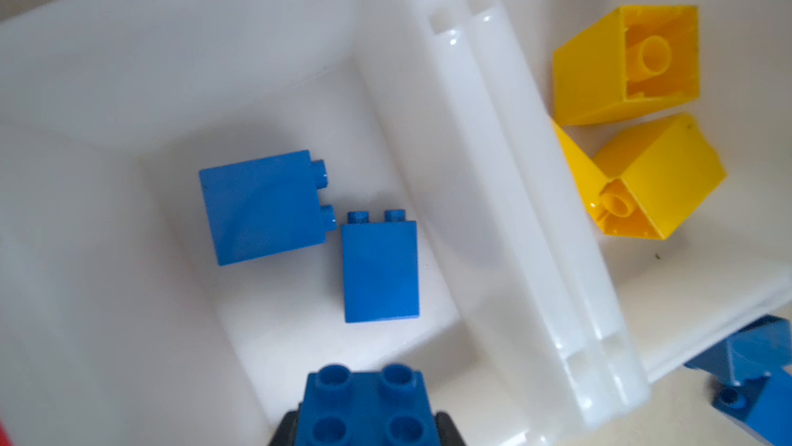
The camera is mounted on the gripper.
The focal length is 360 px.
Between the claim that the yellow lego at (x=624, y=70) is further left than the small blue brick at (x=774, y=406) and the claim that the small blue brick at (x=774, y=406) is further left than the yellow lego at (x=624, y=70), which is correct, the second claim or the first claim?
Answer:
the first claim
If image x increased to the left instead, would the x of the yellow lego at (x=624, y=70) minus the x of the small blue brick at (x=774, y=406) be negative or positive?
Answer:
positive
